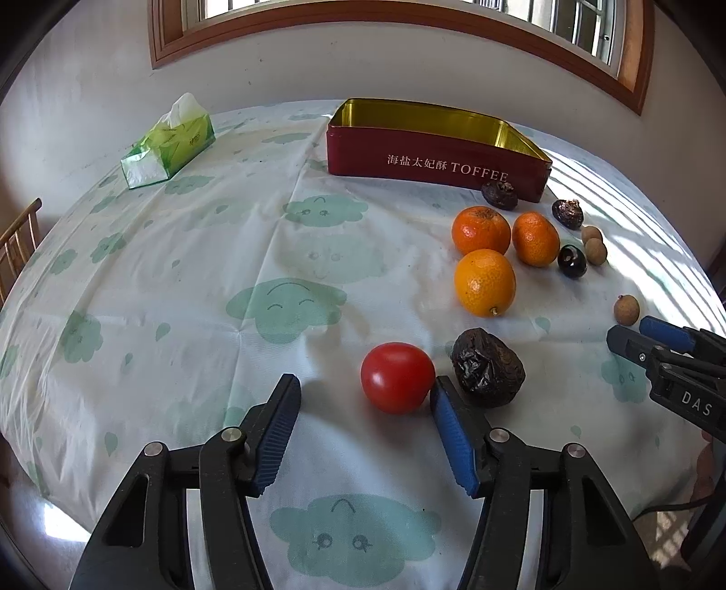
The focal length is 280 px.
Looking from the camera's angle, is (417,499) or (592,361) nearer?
(417,499)

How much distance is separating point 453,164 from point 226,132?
15.68 inches

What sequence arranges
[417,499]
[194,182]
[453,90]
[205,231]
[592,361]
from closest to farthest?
[417,499] → [592,361] → [205,231] → [194,182] → [453,90]

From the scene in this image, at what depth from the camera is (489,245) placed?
0.528 ft

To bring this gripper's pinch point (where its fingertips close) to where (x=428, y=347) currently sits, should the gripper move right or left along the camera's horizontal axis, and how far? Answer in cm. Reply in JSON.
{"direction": "right", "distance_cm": 3.3}

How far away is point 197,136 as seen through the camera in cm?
29.3

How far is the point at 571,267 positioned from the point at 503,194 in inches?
3.62

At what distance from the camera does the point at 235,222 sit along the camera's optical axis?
20.2 centimetres

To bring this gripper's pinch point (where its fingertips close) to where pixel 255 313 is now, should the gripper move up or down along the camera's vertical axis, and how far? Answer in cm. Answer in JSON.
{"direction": "up", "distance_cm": 3.1}

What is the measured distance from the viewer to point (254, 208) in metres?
0.213

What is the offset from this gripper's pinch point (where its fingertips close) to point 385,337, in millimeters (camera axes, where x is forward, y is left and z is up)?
(11, -11, 19)

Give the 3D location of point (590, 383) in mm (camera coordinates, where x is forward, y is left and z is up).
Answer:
(123, -137, -46)

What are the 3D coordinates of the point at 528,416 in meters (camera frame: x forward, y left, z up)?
(0.114, -0.082, -0.055)

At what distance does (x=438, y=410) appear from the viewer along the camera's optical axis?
0.105 meters

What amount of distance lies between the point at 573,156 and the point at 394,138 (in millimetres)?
520

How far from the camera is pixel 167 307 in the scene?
14.9cm

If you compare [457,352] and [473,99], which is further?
[473,99]

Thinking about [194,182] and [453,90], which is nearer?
[194,182]

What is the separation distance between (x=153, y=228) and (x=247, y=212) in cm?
10.5

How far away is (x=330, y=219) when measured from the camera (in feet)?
0.666

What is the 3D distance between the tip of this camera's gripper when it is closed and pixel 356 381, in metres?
0.006

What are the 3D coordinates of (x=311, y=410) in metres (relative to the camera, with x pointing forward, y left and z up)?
(0.117, 0.023, -0.046)

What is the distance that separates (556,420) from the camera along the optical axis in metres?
0.111

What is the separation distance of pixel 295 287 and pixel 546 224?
175mm

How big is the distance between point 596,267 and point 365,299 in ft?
0.707

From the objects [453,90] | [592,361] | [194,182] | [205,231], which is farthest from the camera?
[453,90]

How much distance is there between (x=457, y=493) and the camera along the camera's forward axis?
9.4 cm
